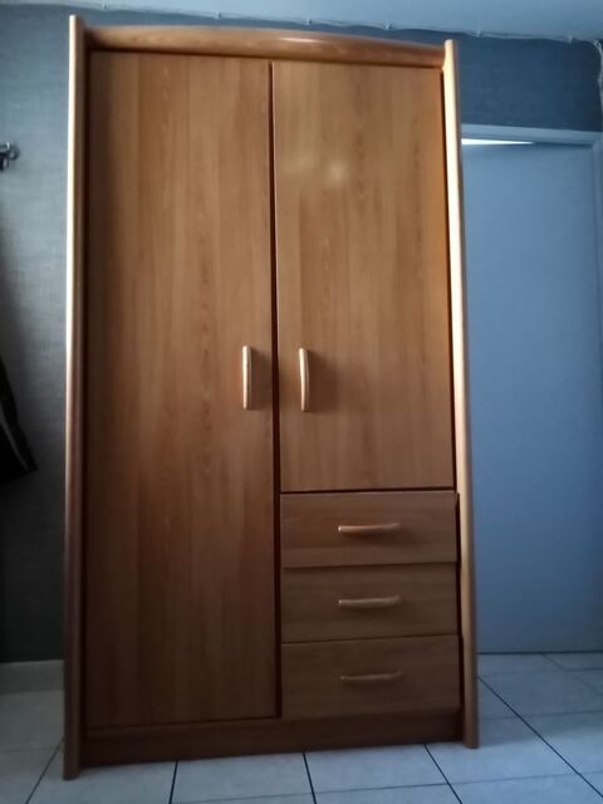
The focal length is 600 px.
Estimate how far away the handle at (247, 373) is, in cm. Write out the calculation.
Edges: (246, 345), (246, 410)
Physical size ≈ 17.5 cm
Size in the image = 410 - 345 = 65 px
Distance = focal length * physical size / size in the image = 600 * 17.5 / 65 = 161.5 cm
